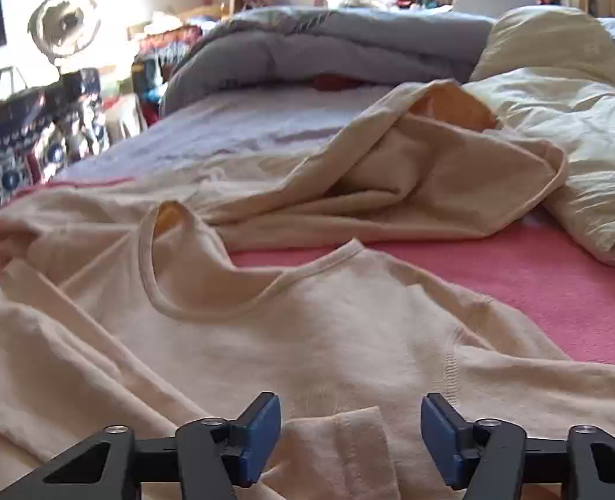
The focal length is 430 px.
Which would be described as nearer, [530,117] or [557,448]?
[557,448]

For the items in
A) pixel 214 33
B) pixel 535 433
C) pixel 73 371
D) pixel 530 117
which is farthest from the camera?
pixel 214 33

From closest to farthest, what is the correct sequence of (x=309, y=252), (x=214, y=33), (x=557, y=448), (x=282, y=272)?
(x=557, y=448)
(x=282, y=272)
(x=309, y=252)
(x=214, y=33)

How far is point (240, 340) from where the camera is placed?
238 mm

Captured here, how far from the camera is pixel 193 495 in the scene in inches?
2.47

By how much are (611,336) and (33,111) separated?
1633 millimetres

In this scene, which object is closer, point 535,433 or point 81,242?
point 535,433

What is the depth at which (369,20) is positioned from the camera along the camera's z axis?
0.81 metres

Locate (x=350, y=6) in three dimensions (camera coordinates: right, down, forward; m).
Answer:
(0.211, -1.396, 2.224)

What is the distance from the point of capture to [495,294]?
26.1 centimetres

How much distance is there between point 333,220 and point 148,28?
197.6 cm

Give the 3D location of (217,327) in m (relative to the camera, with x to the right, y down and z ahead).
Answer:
(-0.053, 0.044, 0.250)

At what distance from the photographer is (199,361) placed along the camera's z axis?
0.738ft

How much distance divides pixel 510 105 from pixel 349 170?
26.8 centimetres

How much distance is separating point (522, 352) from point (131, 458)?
191 mm

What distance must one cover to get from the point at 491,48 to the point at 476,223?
514 mm

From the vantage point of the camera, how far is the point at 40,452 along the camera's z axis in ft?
0.57

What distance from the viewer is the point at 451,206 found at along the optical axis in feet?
1.12

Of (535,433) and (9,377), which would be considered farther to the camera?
(9,377)

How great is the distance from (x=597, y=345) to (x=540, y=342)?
1.73 inches

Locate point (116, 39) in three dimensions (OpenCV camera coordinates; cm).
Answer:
(-89.6, -99.1, 173.7)

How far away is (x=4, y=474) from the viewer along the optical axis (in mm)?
163

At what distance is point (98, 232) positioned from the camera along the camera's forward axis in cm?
33.3
